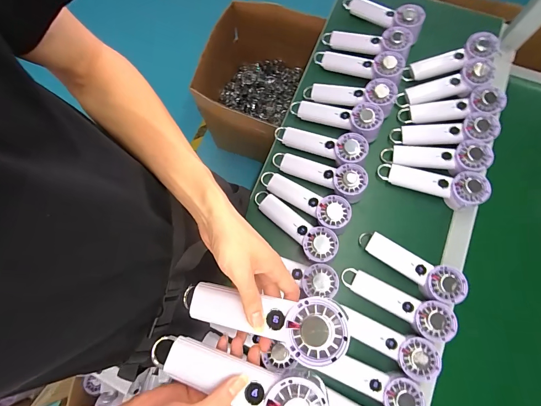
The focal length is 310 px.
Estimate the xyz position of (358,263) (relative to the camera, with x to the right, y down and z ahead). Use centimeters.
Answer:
(17.3, 11.8, 60.8)

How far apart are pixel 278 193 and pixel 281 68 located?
101.9 cm

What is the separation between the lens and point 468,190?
57.0 cm

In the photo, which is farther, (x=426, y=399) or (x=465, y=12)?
(x=465, y=12)

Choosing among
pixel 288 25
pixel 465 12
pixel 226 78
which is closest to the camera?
pixel 465 12

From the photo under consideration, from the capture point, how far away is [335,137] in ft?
2.10

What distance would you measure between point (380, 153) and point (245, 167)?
0.99 metres

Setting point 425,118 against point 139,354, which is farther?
point 425,118

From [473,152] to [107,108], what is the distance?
623mm

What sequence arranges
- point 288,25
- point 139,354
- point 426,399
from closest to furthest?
1. point 139,354
2. point 426,399
3. point 288,25

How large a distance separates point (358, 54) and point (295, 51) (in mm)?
713

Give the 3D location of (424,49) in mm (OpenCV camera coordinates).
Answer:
(433, -432, 844)

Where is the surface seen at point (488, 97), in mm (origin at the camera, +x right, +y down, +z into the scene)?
(447, -217, 616)

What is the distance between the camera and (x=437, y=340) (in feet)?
1.69

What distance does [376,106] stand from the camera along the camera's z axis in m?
0.62

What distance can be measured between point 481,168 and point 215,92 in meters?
1.11

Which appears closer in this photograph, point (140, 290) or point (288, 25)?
point (140, 290)

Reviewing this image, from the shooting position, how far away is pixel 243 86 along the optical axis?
57.27 inches

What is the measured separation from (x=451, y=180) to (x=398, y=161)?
0.11m

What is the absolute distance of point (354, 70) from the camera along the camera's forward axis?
689mm

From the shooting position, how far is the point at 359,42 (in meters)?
0.71

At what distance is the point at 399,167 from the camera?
25.09 inches

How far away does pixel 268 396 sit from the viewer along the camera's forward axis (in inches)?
11.93
